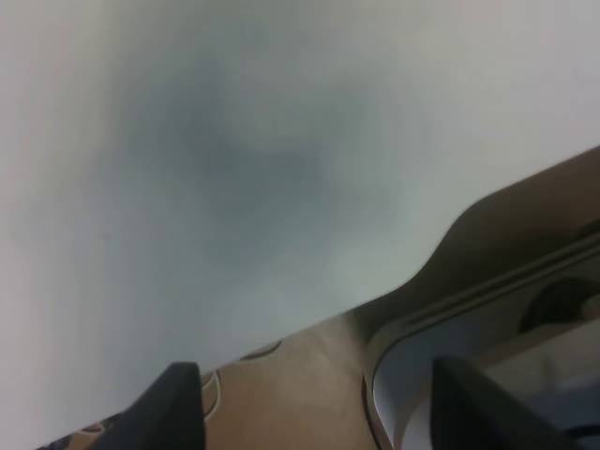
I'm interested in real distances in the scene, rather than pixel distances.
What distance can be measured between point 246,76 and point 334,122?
50 millimetres

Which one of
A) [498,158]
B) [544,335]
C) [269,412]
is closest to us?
[498,158]

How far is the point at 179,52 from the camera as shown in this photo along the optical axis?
0.290 meters

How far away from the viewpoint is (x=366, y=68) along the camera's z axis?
0.928 ft

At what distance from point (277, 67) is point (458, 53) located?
8.9cm

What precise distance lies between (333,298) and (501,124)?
0.120 metres

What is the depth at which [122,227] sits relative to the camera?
29.9cm

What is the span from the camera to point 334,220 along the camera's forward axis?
0.951ft

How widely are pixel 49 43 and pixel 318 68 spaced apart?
0.456 ft

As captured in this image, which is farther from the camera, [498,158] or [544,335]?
[544,335]

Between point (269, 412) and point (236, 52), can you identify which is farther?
point (269, 412)

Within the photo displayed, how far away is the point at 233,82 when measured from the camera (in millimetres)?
288

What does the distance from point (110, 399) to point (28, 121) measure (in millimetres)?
152

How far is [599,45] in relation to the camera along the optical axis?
27.5cm

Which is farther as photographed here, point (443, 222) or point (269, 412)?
point (269, 412)

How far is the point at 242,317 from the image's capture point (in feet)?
0.976

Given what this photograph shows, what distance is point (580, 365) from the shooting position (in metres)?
0.469

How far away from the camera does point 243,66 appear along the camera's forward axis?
28.7cm

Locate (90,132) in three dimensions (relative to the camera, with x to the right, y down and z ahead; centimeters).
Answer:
(-10.8, -4.7, 29.7)

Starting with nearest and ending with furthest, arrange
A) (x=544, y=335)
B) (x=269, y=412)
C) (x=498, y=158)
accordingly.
(x=498, y=158) < (x=544, y=335) < (x=269, y=412)

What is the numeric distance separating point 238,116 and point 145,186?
6.0cm

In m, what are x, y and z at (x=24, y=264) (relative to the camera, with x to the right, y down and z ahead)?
(-0.145, 0.022, 0.305)

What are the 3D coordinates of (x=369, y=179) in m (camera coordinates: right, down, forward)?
(0.035, -0.022, 0.287)
